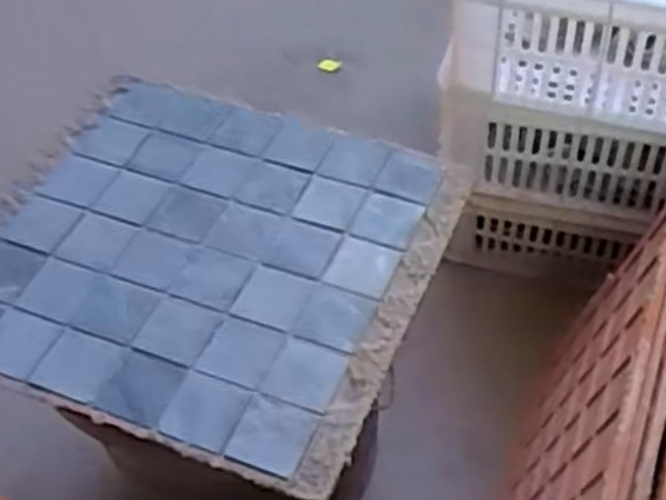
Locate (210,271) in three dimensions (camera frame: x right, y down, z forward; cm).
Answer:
(-9.5, 1.6, 71.5)

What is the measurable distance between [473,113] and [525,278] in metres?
0.29

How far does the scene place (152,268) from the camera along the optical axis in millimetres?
716

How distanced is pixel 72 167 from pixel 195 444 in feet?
0.91

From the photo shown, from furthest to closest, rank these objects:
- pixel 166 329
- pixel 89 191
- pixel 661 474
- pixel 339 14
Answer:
pixel 339 14
pixel 89 191
pixel 166 329
pixel 661 474

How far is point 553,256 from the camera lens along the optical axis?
3.617ft

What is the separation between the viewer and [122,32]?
1.75 meters

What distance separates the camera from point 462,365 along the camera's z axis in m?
1.07

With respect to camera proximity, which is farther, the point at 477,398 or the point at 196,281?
the point at 477,398

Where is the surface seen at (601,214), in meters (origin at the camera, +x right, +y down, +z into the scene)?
(0.307, -0.040, 1.016)

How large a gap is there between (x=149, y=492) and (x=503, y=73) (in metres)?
0.52

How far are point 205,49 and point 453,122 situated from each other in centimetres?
87.2

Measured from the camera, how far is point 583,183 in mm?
989

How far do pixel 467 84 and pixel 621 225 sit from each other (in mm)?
268

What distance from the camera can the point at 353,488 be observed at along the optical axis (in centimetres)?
95.3

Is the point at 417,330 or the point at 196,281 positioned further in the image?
the point at 417,330

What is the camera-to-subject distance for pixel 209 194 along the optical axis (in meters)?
0.76

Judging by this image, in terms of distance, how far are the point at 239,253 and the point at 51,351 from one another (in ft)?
0.51

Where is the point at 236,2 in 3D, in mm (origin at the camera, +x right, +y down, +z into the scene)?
(-172, -447, 1634)

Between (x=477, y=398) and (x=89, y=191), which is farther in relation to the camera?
(x=477, y=398)

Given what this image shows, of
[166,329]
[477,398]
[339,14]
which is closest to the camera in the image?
[166,329]

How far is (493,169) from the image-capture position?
3.271 ft

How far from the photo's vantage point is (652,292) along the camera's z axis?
718 millimetres
